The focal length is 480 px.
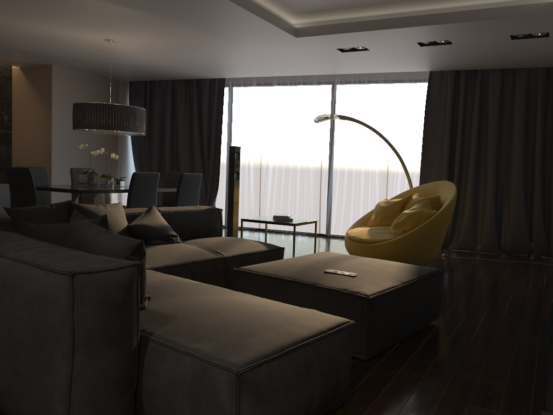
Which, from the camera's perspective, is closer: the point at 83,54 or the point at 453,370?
the point at 453,370

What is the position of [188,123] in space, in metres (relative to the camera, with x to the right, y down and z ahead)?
(-1.52, -1.48, 8.67)

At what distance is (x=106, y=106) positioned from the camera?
5653mm

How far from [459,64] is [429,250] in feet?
9.04

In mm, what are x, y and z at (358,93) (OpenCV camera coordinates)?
(1281, -1791, 7455)

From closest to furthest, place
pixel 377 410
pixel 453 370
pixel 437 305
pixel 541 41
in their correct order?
pixel 377 410 → pixel 453 370 → pixel 437 305 → pixel 541 41

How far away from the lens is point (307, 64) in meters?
6.57

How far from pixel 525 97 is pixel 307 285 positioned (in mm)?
4831

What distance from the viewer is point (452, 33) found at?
4704 mm

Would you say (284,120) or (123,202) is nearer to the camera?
(123,202)

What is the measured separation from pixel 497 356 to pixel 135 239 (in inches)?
83.3

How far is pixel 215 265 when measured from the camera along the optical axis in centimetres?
357

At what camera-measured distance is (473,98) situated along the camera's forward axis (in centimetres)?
636

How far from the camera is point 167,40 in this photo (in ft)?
18.9

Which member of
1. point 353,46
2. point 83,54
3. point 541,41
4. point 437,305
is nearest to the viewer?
point 437,305

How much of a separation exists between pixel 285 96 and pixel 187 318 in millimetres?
6315

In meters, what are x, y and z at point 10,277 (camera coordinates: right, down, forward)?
(-0.99, 0.26, 1.94)

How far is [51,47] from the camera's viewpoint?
21.5ft

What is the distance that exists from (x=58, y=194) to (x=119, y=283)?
22.4ft

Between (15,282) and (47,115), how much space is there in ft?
21.8

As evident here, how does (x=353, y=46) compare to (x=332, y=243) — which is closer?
(x=353, y=46)

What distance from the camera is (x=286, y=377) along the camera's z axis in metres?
1.76

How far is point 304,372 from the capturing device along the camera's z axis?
1837 mm
